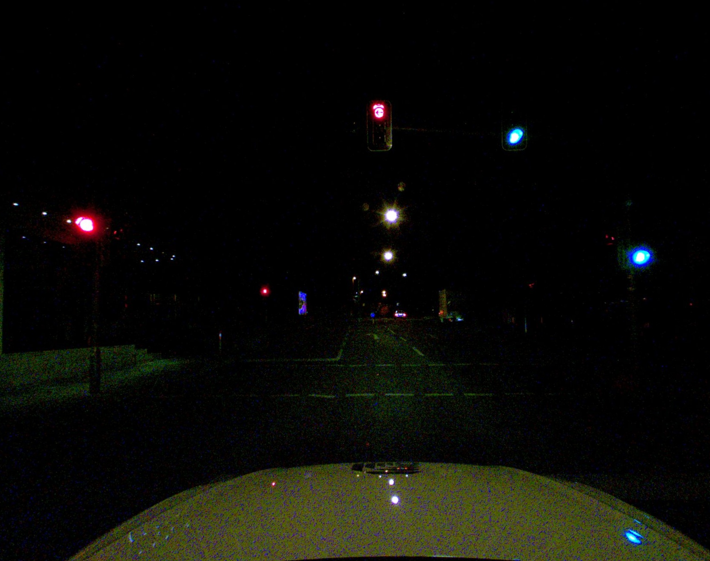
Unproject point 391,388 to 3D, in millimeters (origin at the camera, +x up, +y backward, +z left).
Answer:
(-2027, -7719, -707)

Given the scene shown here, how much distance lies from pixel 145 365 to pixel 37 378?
2921mm

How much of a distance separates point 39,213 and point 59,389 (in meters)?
3.13

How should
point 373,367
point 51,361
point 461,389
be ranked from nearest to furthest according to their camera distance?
point 461,389
point 51,361
point 373,367

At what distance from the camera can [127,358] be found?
36.4 feet

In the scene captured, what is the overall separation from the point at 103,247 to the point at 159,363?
14.7ft

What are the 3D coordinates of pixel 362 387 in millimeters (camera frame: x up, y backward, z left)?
(-2060, -7966, -175)

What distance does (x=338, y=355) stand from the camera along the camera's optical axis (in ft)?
44.6

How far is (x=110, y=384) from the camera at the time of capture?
8612 mm

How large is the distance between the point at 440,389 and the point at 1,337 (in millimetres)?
7878

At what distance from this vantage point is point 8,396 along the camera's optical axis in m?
7.46

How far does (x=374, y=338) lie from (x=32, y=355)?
14.6 m

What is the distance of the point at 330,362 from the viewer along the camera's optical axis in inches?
469

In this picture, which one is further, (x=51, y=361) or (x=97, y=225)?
(x=51, y=361)

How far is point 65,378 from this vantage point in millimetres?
9003

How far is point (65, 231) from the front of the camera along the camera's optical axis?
9.15 metres

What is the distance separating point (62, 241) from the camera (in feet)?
30.2

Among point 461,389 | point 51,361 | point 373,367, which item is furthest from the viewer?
point 373,367

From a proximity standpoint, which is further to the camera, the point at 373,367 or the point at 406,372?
the point at 373,367

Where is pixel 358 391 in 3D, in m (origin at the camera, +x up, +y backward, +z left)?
(-2.01, -7.49, -0.09)

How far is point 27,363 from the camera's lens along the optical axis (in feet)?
26.8

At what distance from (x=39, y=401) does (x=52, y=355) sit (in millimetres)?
2094
